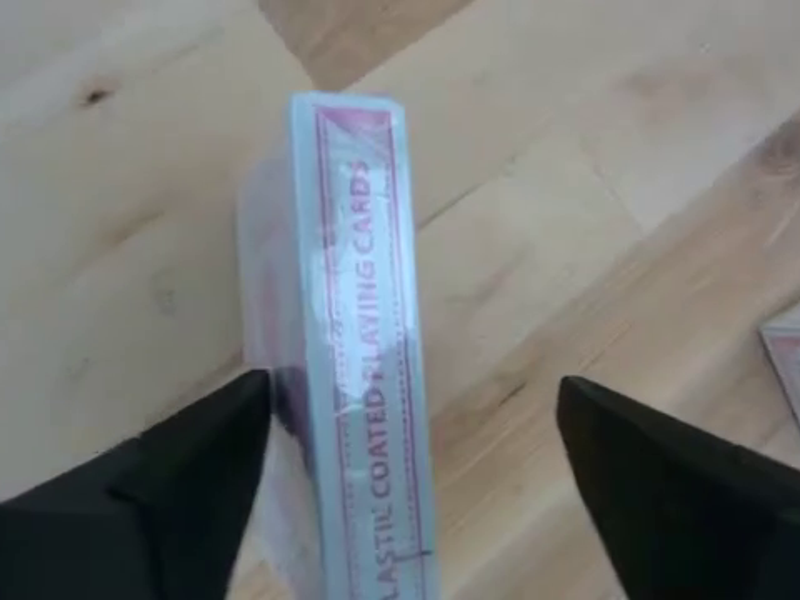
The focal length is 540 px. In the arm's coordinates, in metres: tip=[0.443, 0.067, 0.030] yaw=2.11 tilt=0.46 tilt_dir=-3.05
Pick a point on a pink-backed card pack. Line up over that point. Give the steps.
Pink-backed card pack: at (344, 514)
Going straight down, the gripper lands at: (371, 377)
Gap right in the picture ≈ -0.018 m
Gap up in the picture ≈ -0.017 m
Picture right, in the arm's axes = (cos(yaw), sin(yaw)) = (cos(2.11), sin(2.11)) = (-0.513, 0.858)
Picture up, in the arm's axes = (-sin(yaw), cos(yaw)) = (-0.858, -0.513)
Move = gap right * picture right + gap up * picture up = -0.018 * (-0.513, 0.858) + (-0.017) * (-0.858, -0.513) = (0.024, -0.007) m
Target = tip + move = (0.443, 0.067) + (0.024, -0.007) = (0.467, 0.060) m
Distance to move = sqrt(0.024^2 + (-0.007)^2) = 0.025 m
Lined up already (within 0.02 m)? 0.025 >= 0.02, so no
